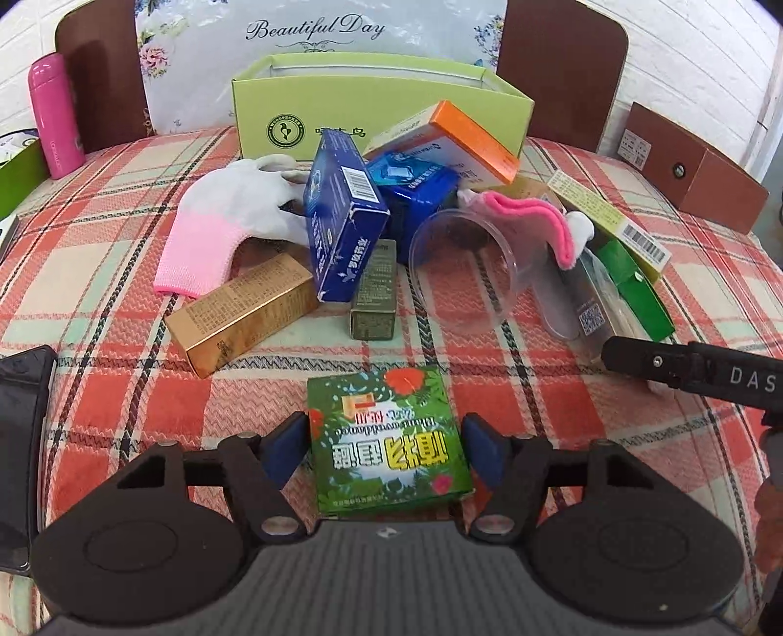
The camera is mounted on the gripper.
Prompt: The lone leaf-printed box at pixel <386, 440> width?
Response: 5.6 centimetres

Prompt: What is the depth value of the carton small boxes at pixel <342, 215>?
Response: 15.3 centimetres

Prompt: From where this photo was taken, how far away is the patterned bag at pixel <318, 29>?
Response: 32.8 centimetres

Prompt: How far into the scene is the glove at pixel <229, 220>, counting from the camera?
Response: 20.2 centimetres

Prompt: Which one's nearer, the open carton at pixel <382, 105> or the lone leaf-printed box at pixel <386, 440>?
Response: the lone leaf-printed box

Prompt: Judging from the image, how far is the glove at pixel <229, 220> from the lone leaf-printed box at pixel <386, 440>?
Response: 16.2 centimetres

